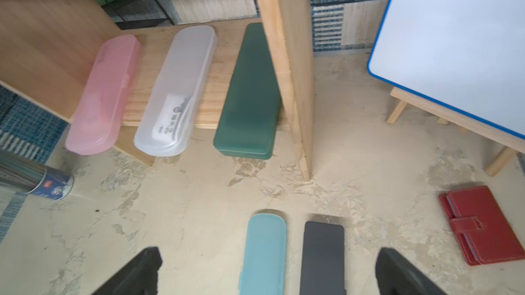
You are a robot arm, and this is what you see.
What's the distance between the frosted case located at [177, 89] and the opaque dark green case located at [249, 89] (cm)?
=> 11.6 centimetres
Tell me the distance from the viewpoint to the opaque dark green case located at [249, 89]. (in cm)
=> 30.5 centimetres
